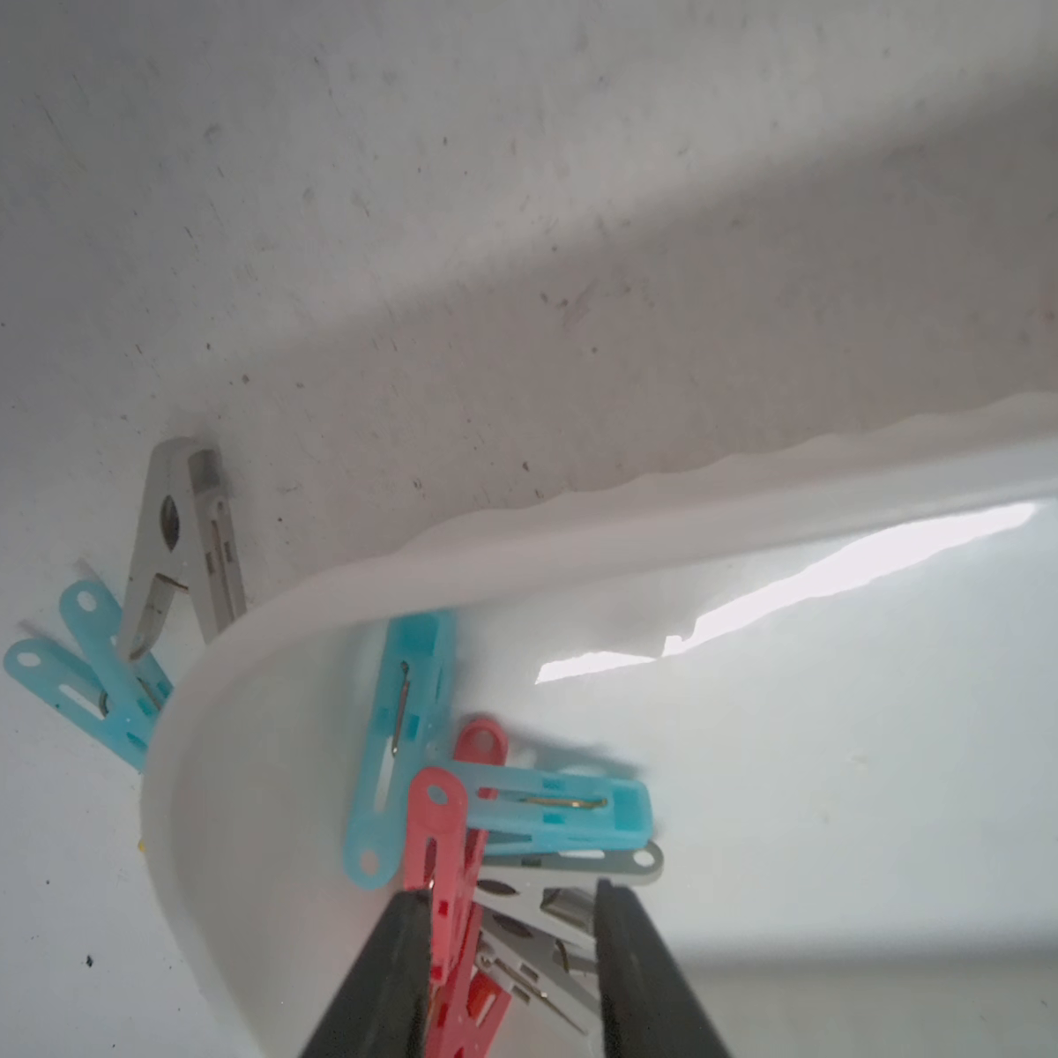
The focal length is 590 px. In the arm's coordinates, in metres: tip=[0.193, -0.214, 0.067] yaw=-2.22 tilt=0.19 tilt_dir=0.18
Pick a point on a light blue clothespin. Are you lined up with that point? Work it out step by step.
Light blue clothespin: at (416, 670)
Spot straight below the gripper: (497, 694)
Gap right in the picture ≈ -0.016 m
Gap up in the picture ≈ 0.014 m
Picture right, in the arm's axes = (cos(yaw), sin(yaw)) = (cos(-2.22), sin(-2.22)) = (-0.605, -0.797)
Picture up, in the arm's axes = (-sin(yaw), cos(yaw)) = (0.797, -0.605)
Move = gap right × picture right + gap up × picture up = -0.016 × (-0.605, -0.797) + 0.014 × (0.797, -0.605) = (0.021, 0.004) m
New position = tip + move = (0.193, -0.214) + (0.021, 0.004) = (0.214, -0.210) m
Length of the move = √(0.021² + 0.004²) = 0.021 m
Lined up (within 0.02 m)? 0.021 ≥ 0.02, so no
